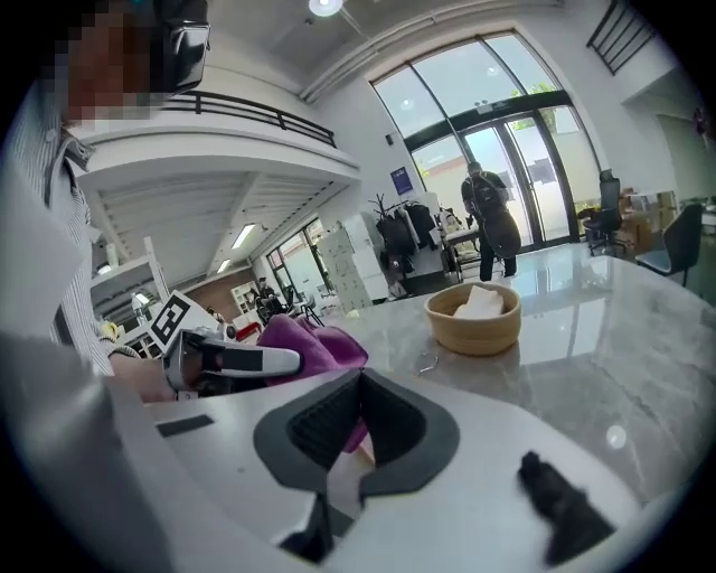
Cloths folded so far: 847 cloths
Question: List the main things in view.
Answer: There is a gripper, a purple cloth, a tan basket with something white in it, a shiny grey table, a clothes rack, chairs, glass doors and a couple of people.

Question: Determine whether the spot at <319, 346> is located at a distance greater than 8.6 centimeters from the camera. (yes/no)
Answer: Yes.

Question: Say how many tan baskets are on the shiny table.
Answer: One

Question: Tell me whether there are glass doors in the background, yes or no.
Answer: Yes

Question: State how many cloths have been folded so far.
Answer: 847 cloths

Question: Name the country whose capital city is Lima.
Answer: Peru

